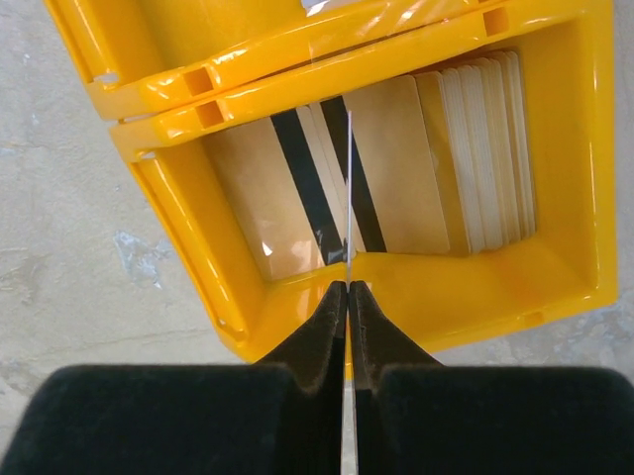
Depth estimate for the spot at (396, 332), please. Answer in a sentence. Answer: Looking through the camera, the spot at (396, 332) is about 9.4 cm away.
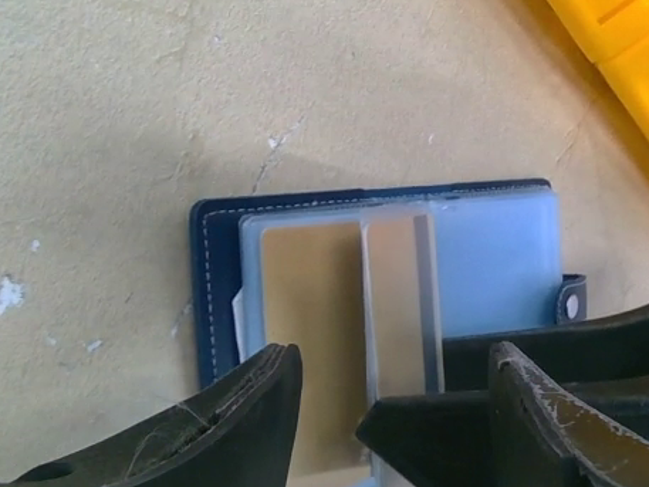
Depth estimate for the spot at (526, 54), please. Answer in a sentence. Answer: Looking through the camera, the spot at (526, 54) is about 24.6 cm away.
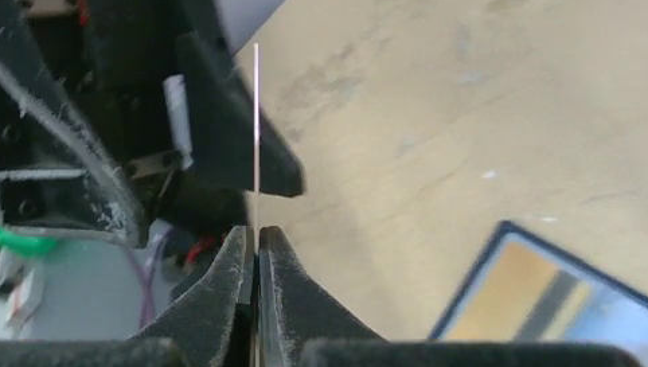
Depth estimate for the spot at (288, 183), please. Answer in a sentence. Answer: Looking through the camera, the spot at (288, 183) is about 22.5 cm away.
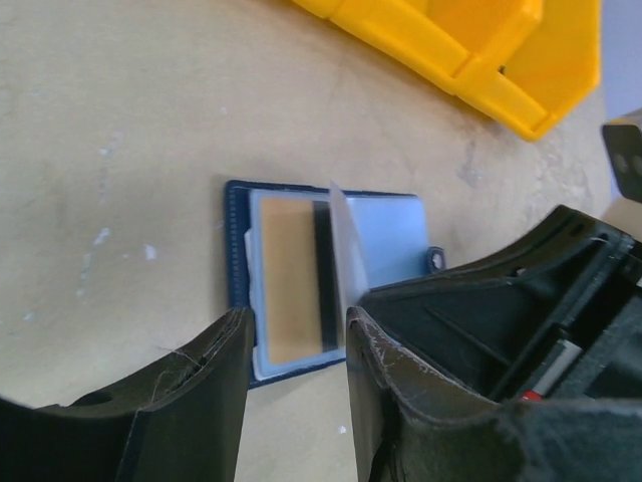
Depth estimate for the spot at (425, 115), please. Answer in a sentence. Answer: Looking through the camera, the spot at (425, 115) is about 32.7 cm away.
